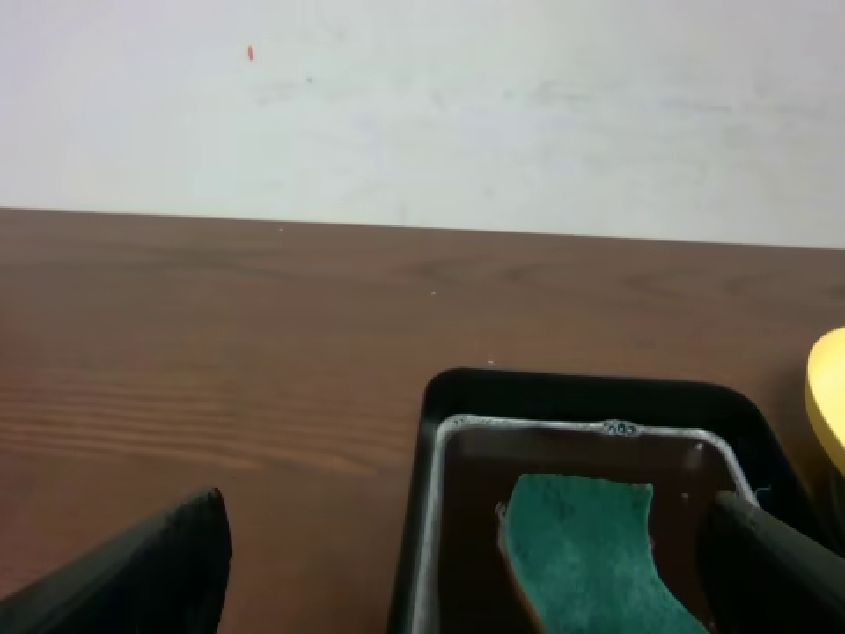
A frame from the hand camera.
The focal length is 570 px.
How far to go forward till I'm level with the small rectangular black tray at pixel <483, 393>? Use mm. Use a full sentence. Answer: Depth-wise, along the approach, the small rectangular black tray at pixel <483, 393> lies in front of the fingers by 213 mm.
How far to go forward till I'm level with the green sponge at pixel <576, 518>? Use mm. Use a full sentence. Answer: Depth-wise, along the approach, the green sponge at pixel <576, 518> lies in front of the fingers by 124 mm.
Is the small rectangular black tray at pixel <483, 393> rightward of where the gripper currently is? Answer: Yes.
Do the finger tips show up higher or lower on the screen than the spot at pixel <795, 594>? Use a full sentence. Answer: In the photo, the finger tips appear higher than the spot at pixel <795, 594>.
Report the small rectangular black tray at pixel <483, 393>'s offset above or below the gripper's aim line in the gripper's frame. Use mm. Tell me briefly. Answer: Move 116 mm down.
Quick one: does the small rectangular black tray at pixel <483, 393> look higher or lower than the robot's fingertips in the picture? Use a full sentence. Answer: In the picture, the small rectangular black tray at pixel <483, 393> appears higher than the robot's fingertips.
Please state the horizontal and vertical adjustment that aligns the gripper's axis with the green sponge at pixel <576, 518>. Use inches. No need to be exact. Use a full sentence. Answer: The gripper should go 2 in to the right and 5 in down.
